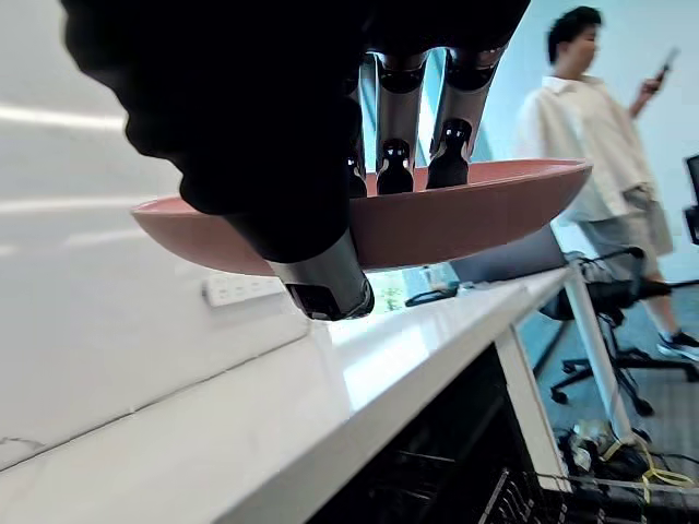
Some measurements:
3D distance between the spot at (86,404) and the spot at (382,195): 66.2 cm
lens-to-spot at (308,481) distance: 22.6 cm
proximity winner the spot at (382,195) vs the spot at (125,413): the spot at (382,195)
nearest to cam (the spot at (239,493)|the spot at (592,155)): the spot at (239,493)
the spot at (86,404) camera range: 53.5 cm
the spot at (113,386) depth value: 56.3 cm
